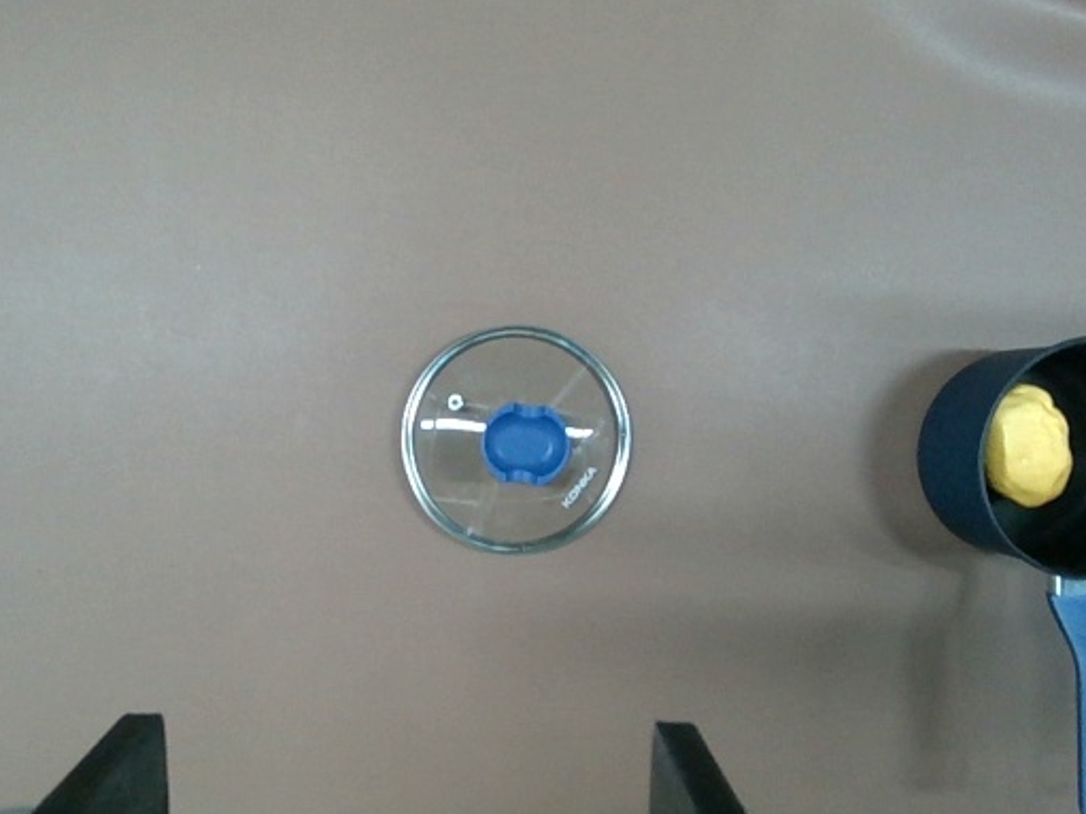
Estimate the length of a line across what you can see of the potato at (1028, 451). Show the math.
Actual span: about 9.1 cm
Endpoints: (1028, 385), (1028, 506)
Span in the image = 506 - 385 = 121 px
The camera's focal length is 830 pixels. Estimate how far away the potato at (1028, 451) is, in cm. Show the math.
Distance = focal length * actual span / span in the image = 830 * 9.1 / 121 = 62.4 cm
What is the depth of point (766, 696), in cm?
64.7
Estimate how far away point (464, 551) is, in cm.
63.1
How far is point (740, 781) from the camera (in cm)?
64.9
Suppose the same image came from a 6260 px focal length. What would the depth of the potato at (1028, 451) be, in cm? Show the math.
Distance = focal length * actual span / span in the image = 6260 * 9.1 / 121 = 470.8 cm
